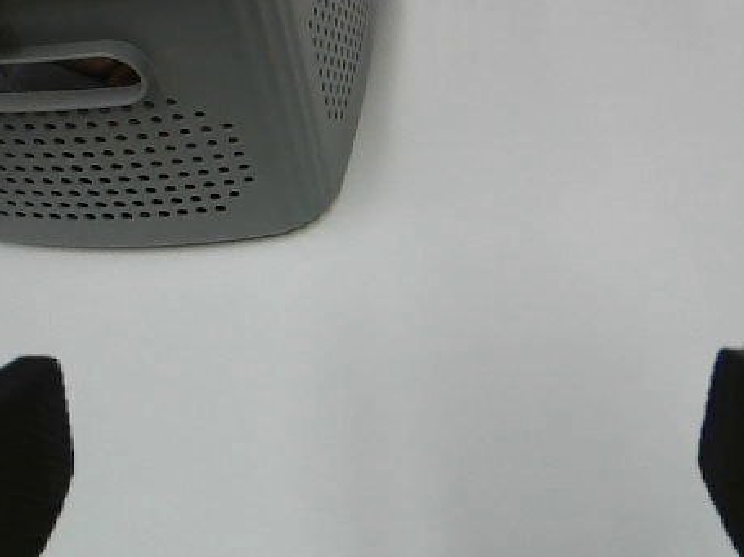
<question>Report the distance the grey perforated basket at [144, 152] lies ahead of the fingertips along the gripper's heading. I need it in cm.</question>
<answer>~27.9 centimeters</answer>
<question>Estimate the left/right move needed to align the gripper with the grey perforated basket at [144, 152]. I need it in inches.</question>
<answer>Left by 4.5 inches</answer>
